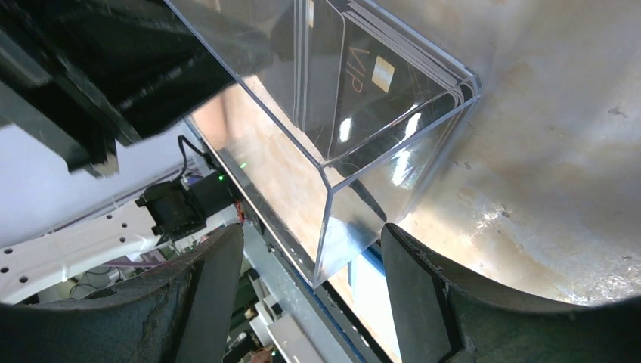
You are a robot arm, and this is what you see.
1. Depth reading at the spot at [30, 182]? Answer in mm. Just the number.
652
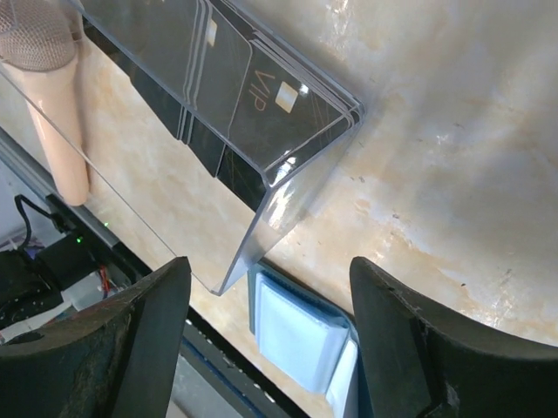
2. Depth reading at the spot at [21, 240]? Answer in mm. Just the number.
816
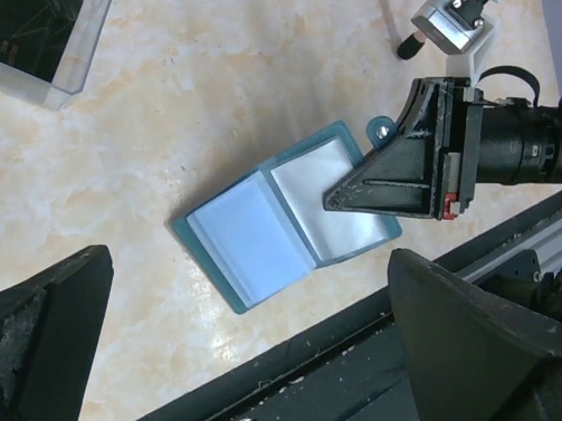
3. Depth reading at the spot at [210, 214]? Answer in mm. Just the number.
378
